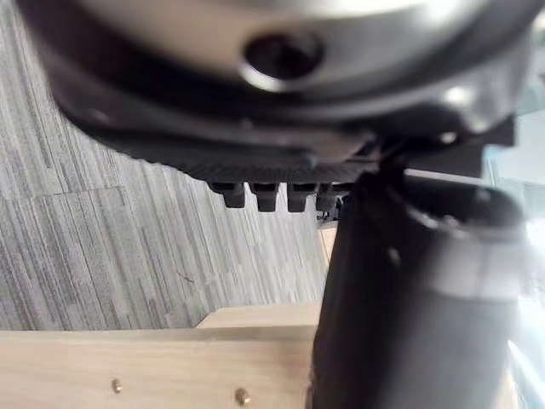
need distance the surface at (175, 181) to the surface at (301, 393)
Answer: 1.162 meters
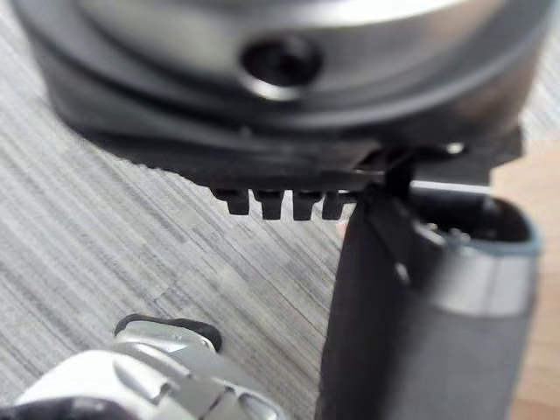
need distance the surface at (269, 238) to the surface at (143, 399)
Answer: 0.595 meters
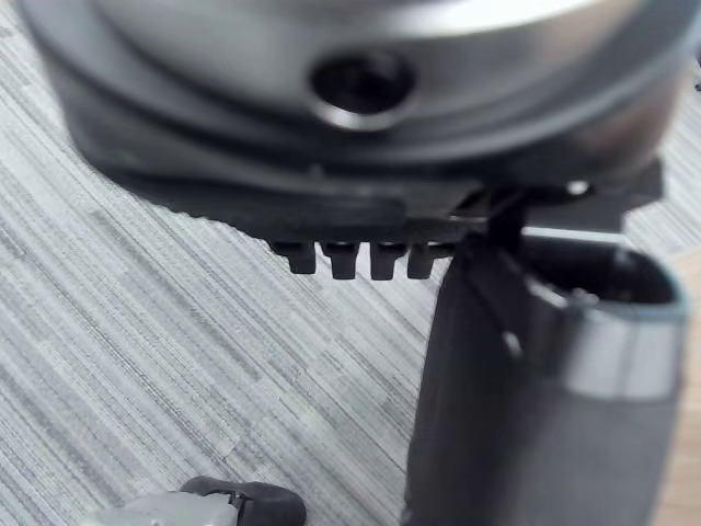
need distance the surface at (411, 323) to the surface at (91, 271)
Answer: 0.632 meters
